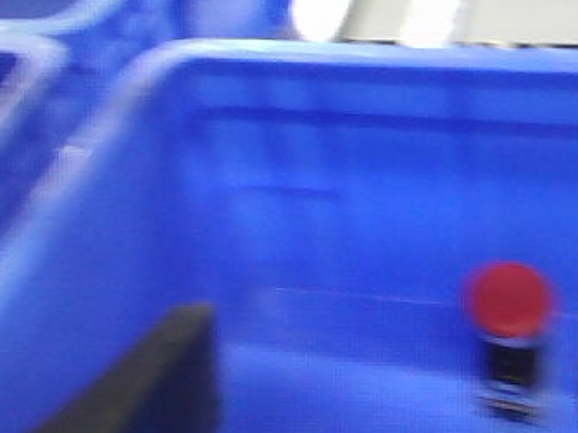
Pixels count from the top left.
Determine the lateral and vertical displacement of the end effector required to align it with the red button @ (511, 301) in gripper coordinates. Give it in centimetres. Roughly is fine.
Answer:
Move 5 centimetres to the right and 13 centimetres down.
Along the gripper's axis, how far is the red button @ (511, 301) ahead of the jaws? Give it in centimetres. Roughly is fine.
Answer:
Around 22 centimetres to go.
